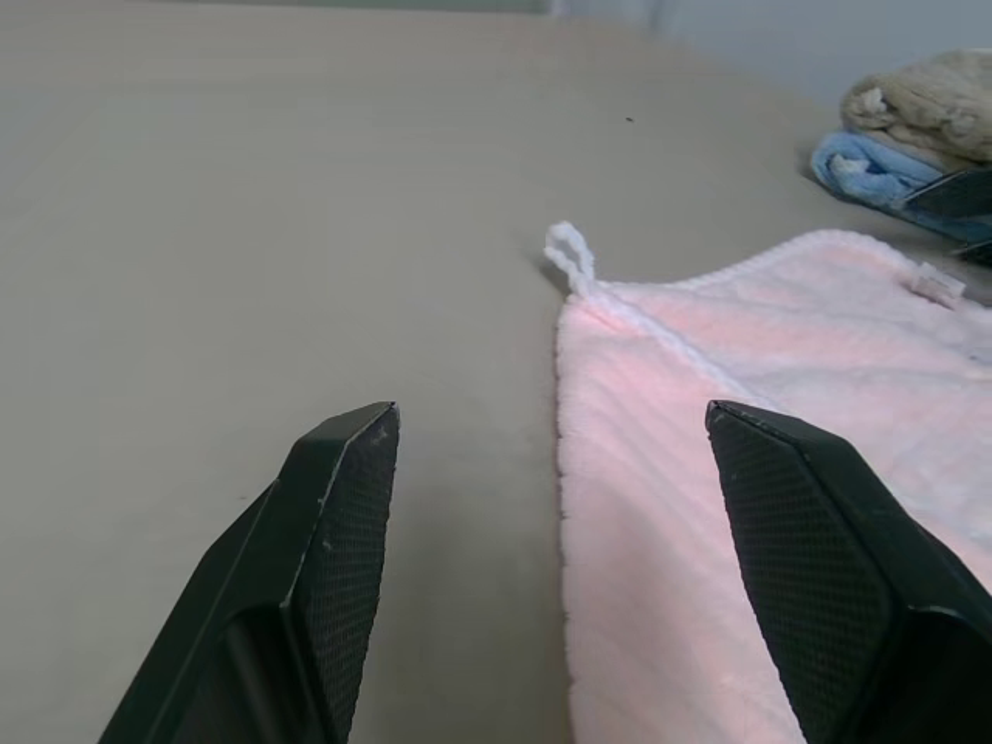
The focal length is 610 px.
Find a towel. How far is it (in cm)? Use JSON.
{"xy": [856, 166], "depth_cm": 46.5}
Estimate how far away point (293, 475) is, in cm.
7.3
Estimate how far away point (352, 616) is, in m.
0.07
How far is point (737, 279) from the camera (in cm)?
33.4
